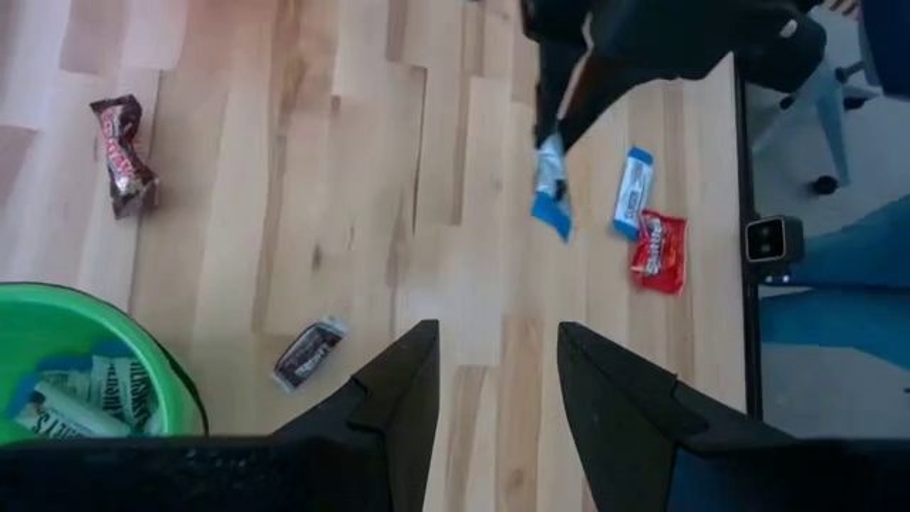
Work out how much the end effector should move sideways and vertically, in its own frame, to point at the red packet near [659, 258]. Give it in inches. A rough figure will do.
You'd move 8 in to the right and 4 in down.
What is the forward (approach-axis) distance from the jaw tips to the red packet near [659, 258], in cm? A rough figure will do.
34 cm from the fingertips.
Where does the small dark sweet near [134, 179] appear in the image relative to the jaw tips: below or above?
The small dark sweet near [134, 179] appears above the jaw tips in the image.
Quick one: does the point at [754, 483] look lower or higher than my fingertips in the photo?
In the photo, the point at [754, 483] appears lower than the fingertips.
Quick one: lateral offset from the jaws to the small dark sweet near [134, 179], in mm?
Close to 265 mm to the left.
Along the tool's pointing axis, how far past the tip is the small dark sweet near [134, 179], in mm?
Still 259 mm.
